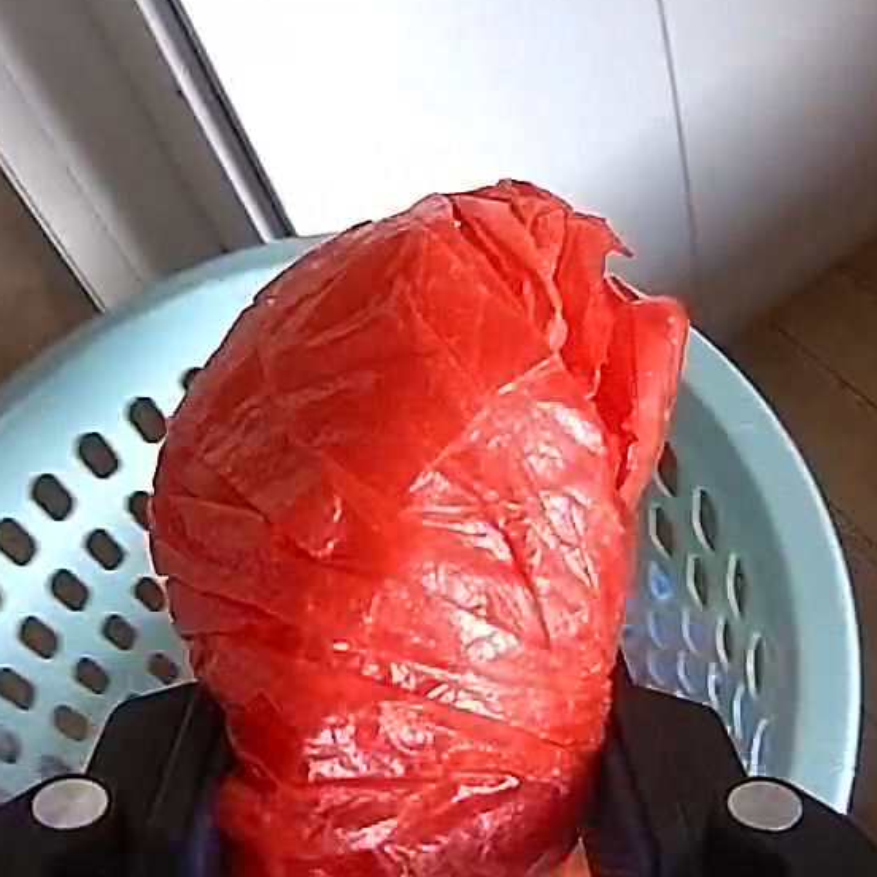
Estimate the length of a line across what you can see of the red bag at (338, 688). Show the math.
Physical size ≈ 4.1 cm
Endpoints: (189, 657), (601, 744)
Size in the image = √((601 − 189)² + (744 − 657)²) = 421 px
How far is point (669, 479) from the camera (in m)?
0.250
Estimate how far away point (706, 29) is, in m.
0.775
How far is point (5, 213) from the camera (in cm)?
185.2
